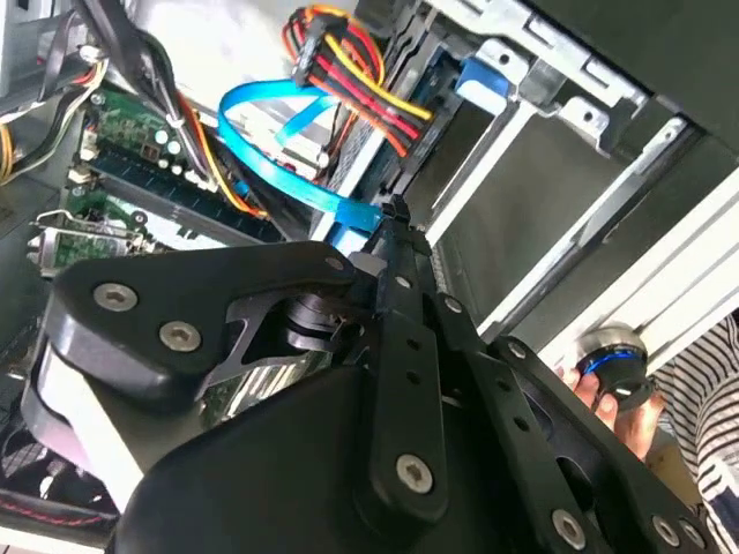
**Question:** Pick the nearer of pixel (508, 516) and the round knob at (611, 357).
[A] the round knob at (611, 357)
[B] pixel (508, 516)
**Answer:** B

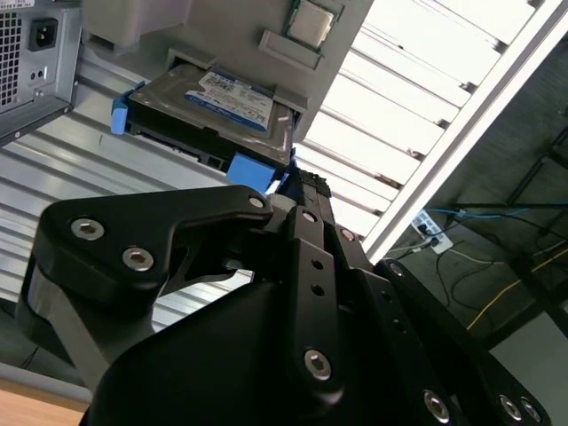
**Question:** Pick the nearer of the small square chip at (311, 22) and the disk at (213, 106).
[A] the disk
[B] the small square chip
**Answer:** A

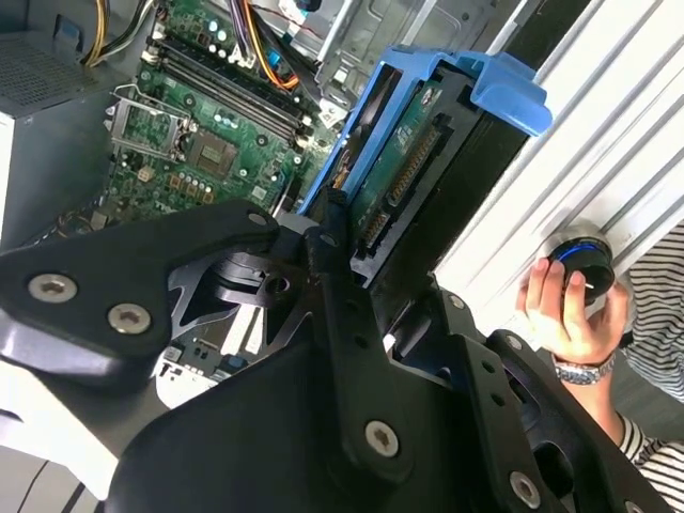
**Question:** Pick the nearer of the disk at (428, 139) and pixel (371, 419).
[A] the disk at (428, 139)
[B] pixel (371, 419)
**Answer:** B

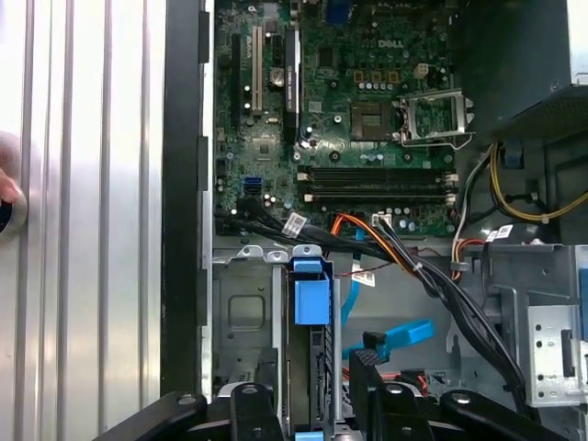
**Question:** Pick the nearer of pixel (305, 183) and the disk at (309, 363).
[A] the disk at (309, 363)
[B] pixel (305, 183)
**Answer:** A

